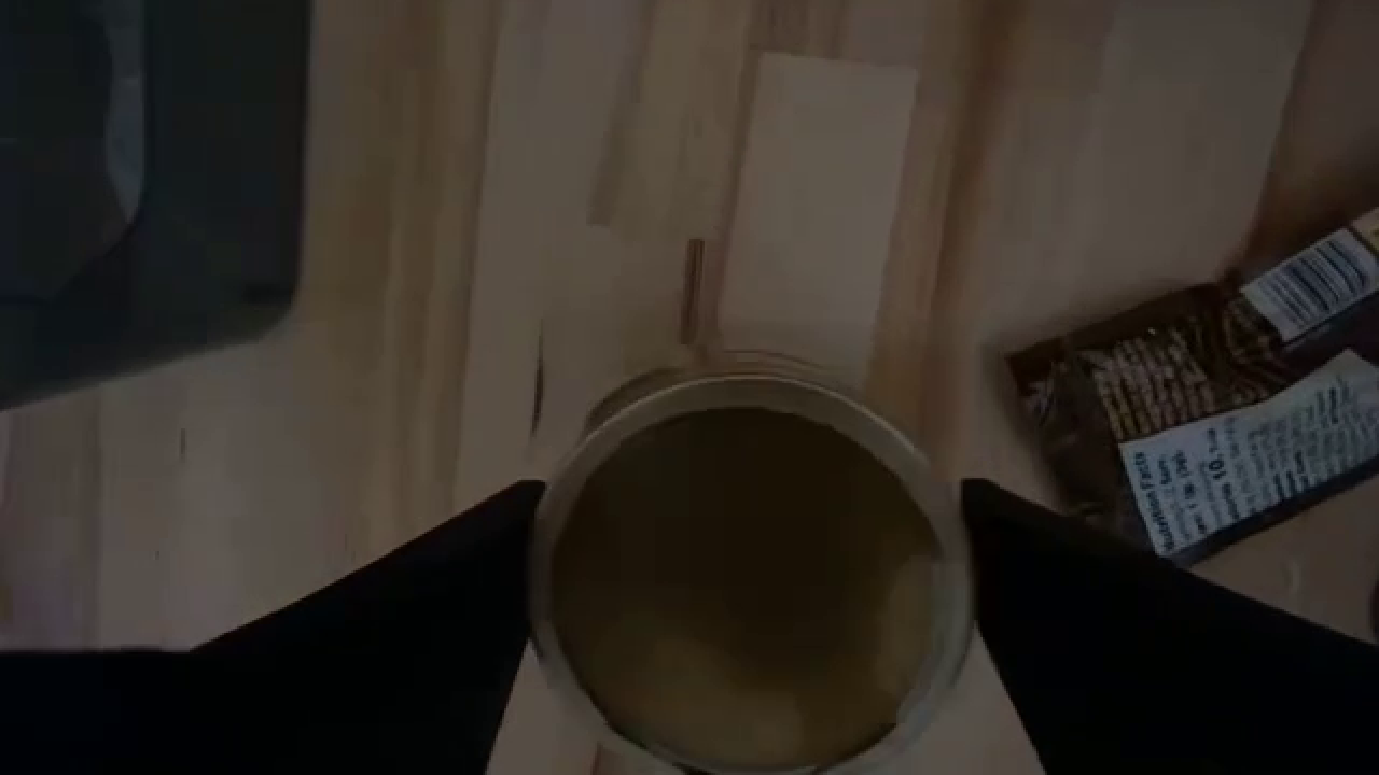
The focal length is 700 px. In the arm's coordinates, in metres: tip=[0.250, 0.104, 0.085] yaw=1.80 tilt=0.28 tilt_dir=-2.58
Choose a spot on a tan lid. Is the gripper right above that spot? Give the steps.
Tan lid: at (742, 565)
Where the gripper would land: (759, 514)
Offset right in the picture ≈ -0.002 m
Offset up in the picture ≈ -0.003 m
Picture right, in the arm's axes = (cos(yaw), sin(yaw)) = (cos(1.80), sin(1.80)) = (-0.227, 0.974)
Picture up, in the arm's axes = (-sin(yaw), cos(yaw)) = (-0.974, -0.227)
Move = offset right × picture right + offset up × picture up = -0.002 × (-0.227, 0.974) + (-0.003) × (-0.974, -0.227) = (0.003, -0.001) m
Goal = tip + move = (0.250, 0.104) + (0.003, -0.001) = (0.253, 0.103) m
Length of the move = √(0.003² + (-0.001)²) = 0.003 m
Lined up (within 0.02 m)? 0.003 < 0.02, so yes
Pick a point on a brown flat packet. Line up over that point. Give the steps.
Brown flat packet: at (1207, 420)
Where the gripper would land: (759, 514)
Offset right in the picture ≈ 0.112 m
Offset up in the picture ≈ 0.006 m
Picture right, in the arm's axes = (cos(yaw), sin(yaw)) = (cos(1.80), sin(1.80)) = (-0.227, 0.974)
Picture up, in the arm's axes = (-sin(yaw), cos(yaw)) = (-0.974, -0.227)
Move = offset right × picture right + offset up × picture up = 0.112 × (-0.227, 0.974) + 0.006 × (-0.974, -0.227) = (-0.031, 0.108) m
Goal = tip + move = (0.250, 0.104) + (-0.031, 0.108) = (0.219, 0.212) m
Length of the move = √((-0.031)² + 0.108²) = 0.112 m
Lined up to begin with (within 0.02 m)? 0.112 ≥ 0.02, so no
